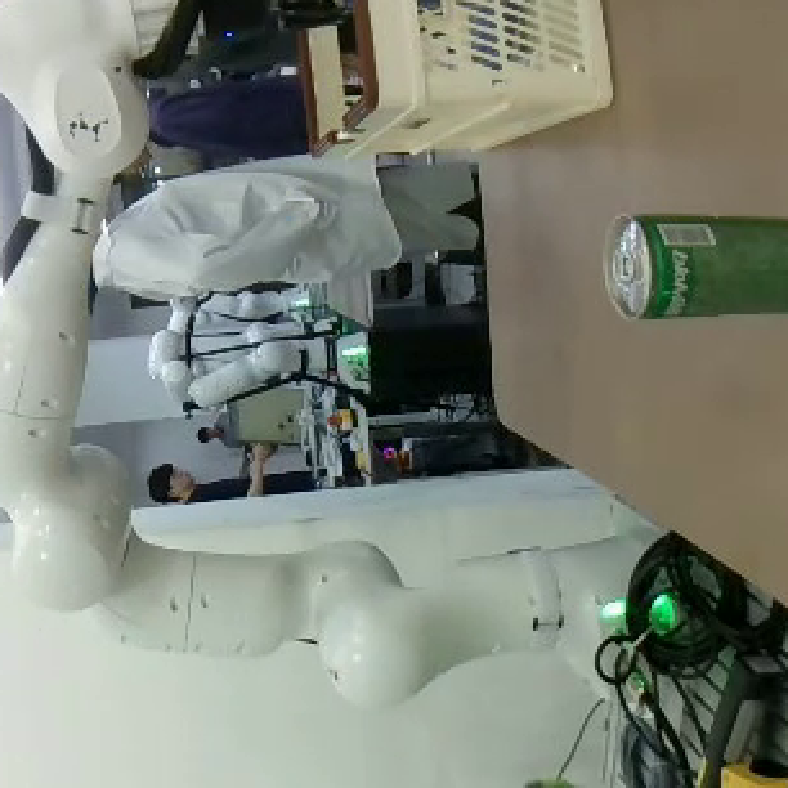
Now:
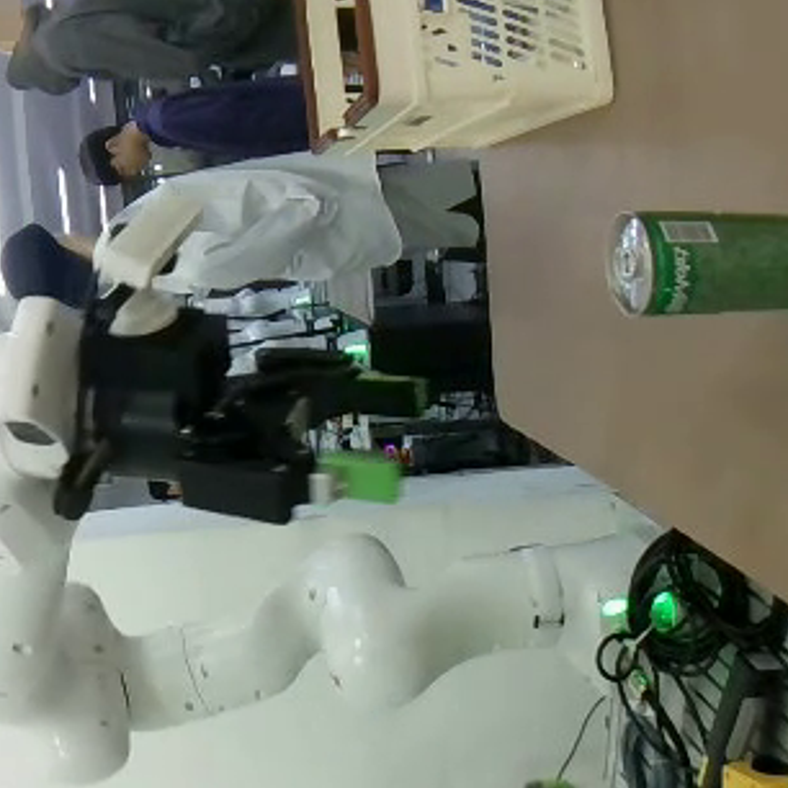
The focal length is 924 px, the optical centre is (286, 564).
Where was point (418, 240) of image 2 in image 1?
[417, 243]
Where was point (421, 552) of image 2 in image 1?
[418, 554]
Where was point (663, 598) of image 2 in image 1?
[661, 601]
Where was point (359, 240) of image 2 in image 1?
[358, 243]
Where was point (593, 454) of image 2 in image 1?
[591, 456]
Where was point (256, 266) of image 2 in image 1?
[255, 268]
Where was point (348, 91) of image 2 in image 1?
[348, 93]
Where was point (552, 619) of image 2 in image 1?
[550, 621]
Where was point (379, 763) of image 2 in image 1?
[379, 765]
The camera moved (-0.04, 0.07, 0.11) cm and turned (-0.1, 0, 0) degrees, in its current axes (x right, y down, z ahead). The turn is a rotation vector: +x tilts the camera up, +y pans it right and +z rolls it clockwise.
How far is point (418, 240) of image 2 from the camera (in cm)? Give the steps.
Same point in image 1: (417, 243)
Lens distortion: too large to triangulate
Estimated depth ~ 200.1 cm
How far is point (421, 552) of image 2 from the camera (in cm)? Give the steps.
Same point in image 1: (418, 554)
Lens distortion: small
With the camera's turn undone = (418, 554) rotated by (0.1, 0, 0) degrees = (418, 552)
Disparity in x = 418 - 421 = -3 px, too small to triangulate
Estimated depth ~ 200.3 cm
